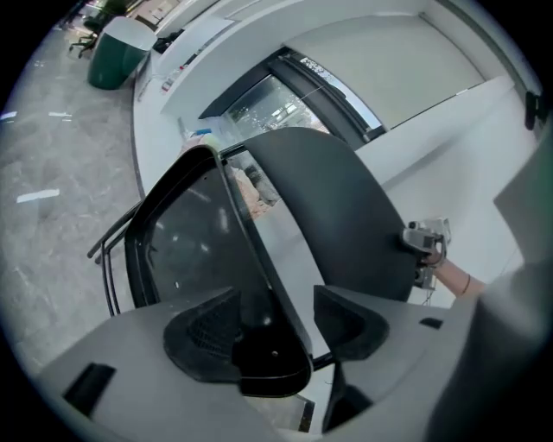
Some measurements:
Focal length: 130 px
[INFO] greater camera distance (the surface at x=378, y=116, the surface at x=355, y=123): the surface at x=355, y=123
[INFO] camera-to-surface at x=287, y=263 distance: 37 cm
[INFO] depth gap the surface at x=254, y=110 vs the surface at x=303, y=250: 29 cm
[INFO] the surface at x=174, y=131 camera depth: 50 cm
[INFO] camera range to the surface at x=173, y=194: 13 cm
